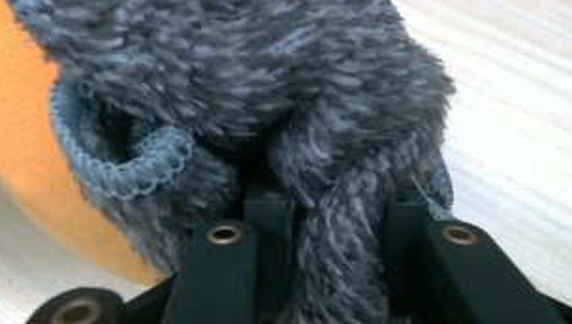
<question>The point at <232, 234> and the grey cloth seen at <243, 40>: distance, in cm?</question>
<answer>3.5 cm</answer>
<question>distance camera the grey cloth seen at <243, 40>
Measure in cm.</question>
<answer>7.1 cm</answer>
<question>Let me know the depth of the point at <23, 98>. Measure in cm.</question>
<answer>8.8 cm</answer>
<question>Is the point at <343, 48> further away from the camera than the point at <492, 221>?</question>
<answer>No</answer>
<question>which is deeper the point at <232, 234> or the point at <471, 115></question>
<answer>The point at <471, 115></answer>
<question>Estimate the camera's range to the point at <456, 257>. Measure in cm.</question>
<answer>6.6 cm</answer>
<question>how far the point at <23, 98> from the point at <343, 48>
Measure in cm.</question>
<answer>6.9 cm</answer>
